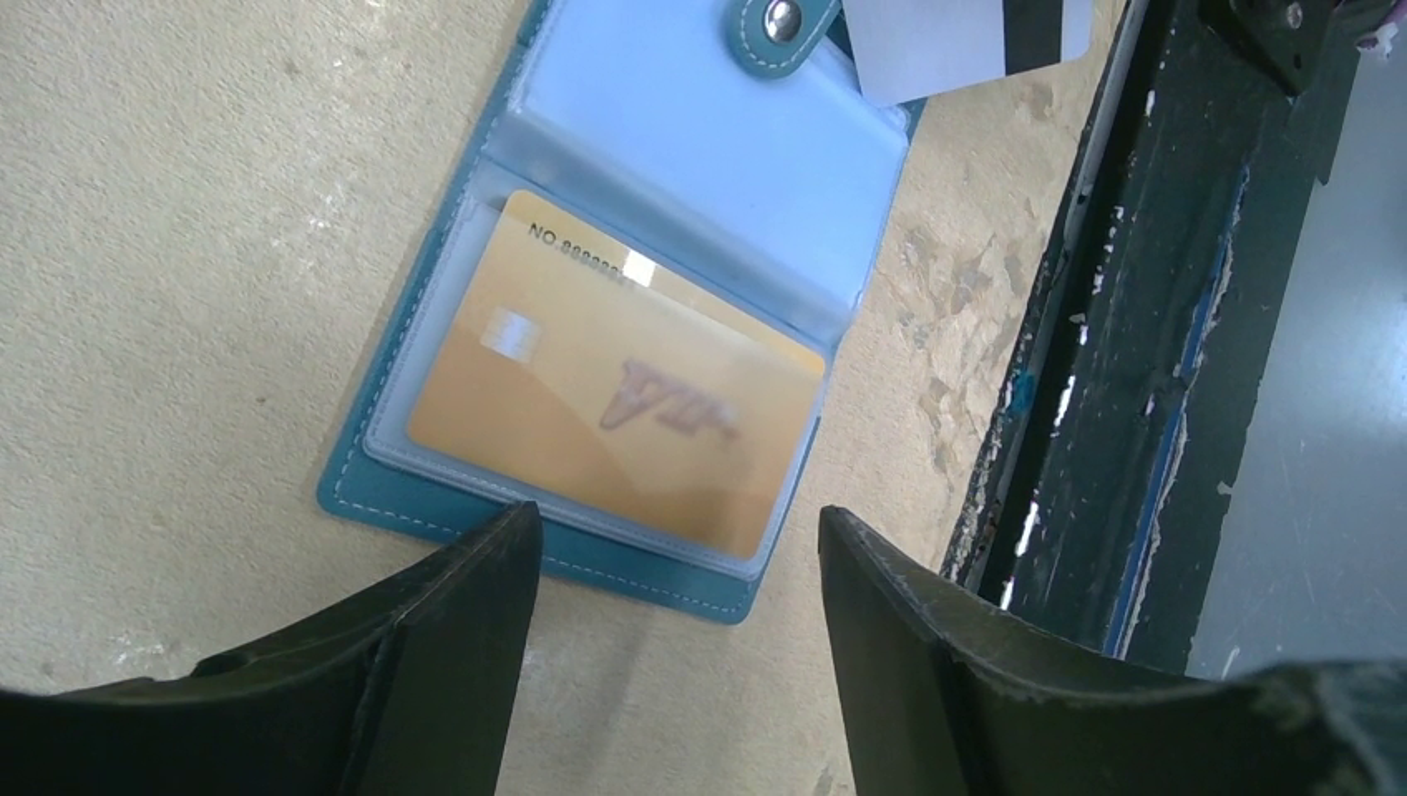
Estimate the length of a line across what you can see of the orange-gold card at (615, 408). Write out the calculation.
True size ≈ 5.4 cm
Opposite edges: (577, 499), (673, 274)
Size in the image = √((673 − 577)² + (499 − 274)²) = 245 px
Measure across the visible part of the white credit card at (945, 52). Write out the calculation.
True size ≈ 5.5 cm
Opposite edges: (853, 52), (1084, 52)
Size in the image = 1084 − 853 = 231 px
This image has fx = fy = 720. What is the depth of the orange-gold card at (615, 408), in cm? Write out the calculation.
Distance from the camera = focal length × true size / size in the image = 720 × 5.4 / 245 = 15.9 cm
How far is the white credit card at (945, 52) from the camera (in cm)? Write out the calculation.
Distance from the camera = focal length × true size / size in the image = 720 × 5.5 / 231 = 17.1 cm
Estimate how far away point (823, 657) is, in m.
0.201
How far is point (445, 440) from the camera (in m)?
0.136
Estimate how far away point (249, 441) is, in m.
0.130
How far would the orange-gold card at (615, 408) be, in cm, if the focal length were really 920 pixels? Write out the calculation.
Distance from the camera = focal length × true size / size in the image = 920 × 5.4 / 245 = 20.3 cm
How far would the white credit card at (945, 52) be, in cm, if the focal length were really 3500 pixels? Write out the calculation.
Distance from the camera = focal length × true size / size in the image = 3500 × 5.5 / 231 = 83.3 cm
